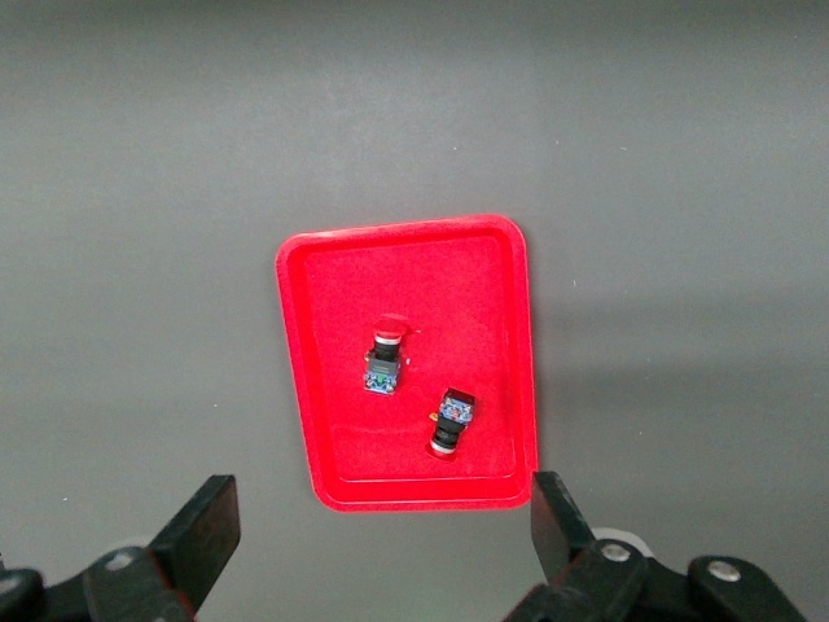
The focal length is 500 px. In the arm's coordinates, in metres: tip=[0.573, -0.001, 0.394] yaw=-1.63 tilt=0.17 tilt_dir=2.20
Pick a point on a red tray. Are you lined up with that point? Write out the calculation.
Red tray: pixel (450, 277)
Spot straight below the gripper: (456, 301)
Gap right in the picture ≈ -0.007 m
Gap up in the picture ≈ 0.027 m
Picture right, in the arm's axes = (cos(yaw), sin(yaw)) = (cos(-1.63), sin(-1.63)) = (-0.059, -0.998)
Picture up, in the arm's axes = (-sin(yaw), cos(yaw)) = (0.998, -0.059)
Move = gap right × picture right + gap up × picture up = -0.007 × (-0.059, -0.998) + 0.027 × (0.998, -0.059) = (0.027, 0.005) m
New position = tip + move = (0.573, -0.001) + (0.027, 0.005) = (0.600, 0.004) m
Length of the move = √(0.027² + 0.005²) = 0.027 m
Lined up (within 0.02 m)? 0.027 ≥ 0.02, so no
